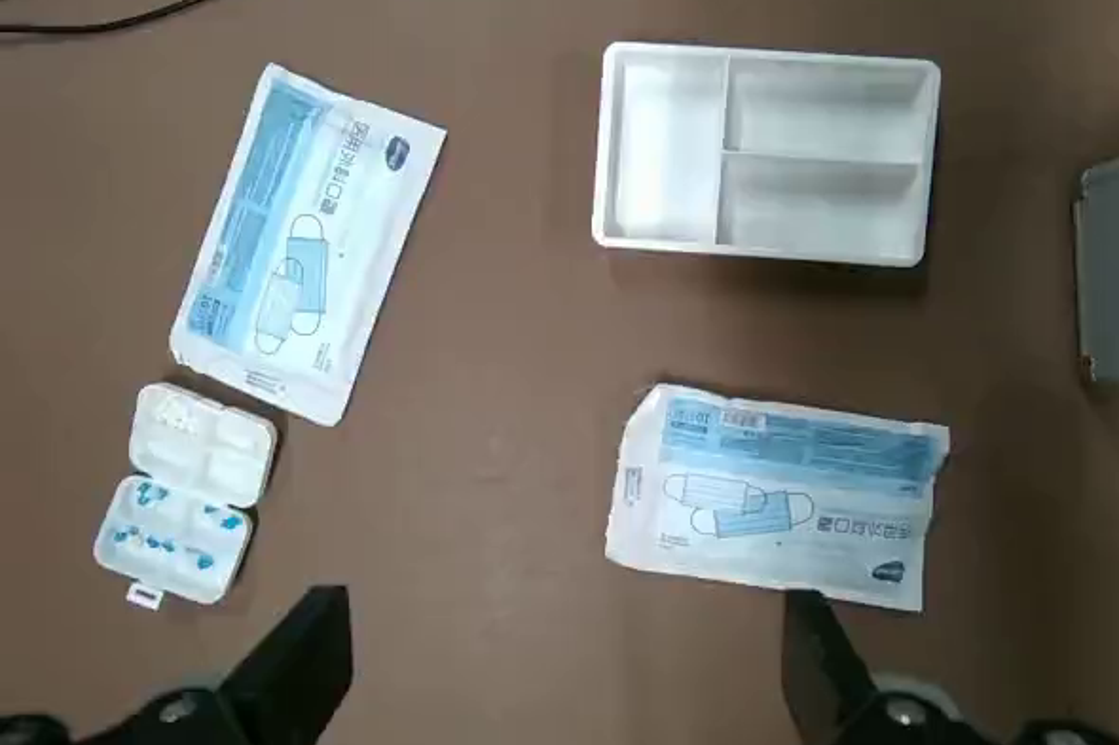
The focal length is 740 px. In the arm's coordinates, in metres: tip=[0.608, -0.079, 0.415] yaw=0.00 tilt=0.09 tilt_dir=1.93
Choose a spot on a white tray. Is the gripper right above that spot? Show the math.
White tray: pixel (734, 152)
Spot straight below the gripper: (625, 404)
Gap right in the image ≈ 0.081 m
Gap up in the image ≈ 0.186 m
Image right, in the arm's axes = (cos(yaw), sin(yaw)) = (cos(0.00), sin(0.00)) = (1.000, 0.000)
Image up, in the arm's axes = (-sin(yaw), cos(yaw)) = (0.000, 1.000)
Move = gap right × image right + gap up × image up = 0.081 × (1.000, 0.000) + 0.186 × (0.000, 1.000) = (0.081, 0.186) m
New position = tip + move = (0.608, -0.079) + (0.081, 0.186) = (0.689, 0.107) m
Length of the move = √(0.081² + 0.186²) = 0.203 m
Lined up (within 0.02 m)? 0.203 ≥ 0.02, so no
